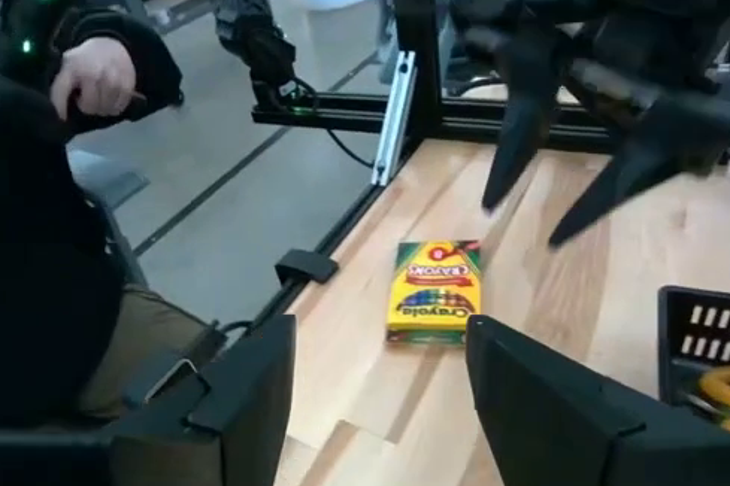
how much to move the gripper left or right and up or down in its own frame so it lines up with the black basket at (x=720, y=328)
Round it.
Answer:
right by 22 centimetres, down by 9 centimetres
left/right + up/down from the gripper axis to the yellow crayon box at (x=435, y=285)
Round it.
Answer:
right by 7 centimetres, down by 11 centimetres
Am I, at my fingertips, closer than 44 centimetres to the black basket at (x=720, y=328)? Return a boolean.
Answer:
true
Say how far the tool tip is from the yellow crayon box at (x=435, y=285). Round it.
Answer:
29 centimetres
